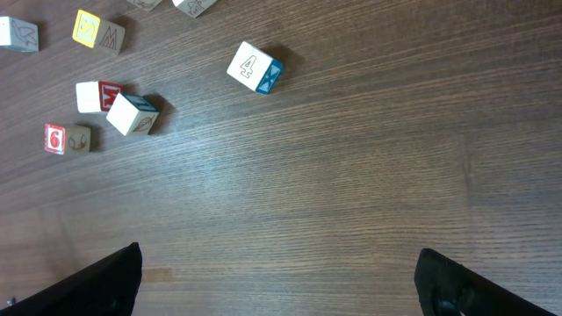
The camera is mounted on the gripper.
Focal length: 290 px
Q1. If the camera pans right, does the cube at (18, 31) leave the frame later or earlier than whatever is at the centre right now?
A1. earlier

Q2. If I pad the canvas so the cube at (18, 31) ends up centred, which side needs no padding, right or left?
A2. right

